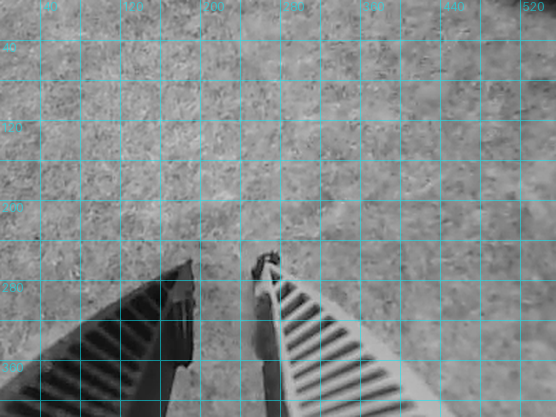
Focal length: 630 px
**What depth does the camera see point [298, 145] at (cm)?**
16.8 cm.

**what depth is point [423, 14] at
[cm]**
17.0 cm.

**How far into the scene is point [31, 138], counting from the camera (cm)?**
18.9 cm.

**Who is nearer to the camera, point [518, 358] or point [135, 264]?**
Point [518, 358].

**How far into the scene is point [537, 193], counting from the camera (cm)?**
15.3 cm.

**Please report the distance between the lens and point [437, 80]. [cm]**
16.5 cm.

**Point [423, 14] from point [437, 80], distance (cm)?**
2.0 cm.

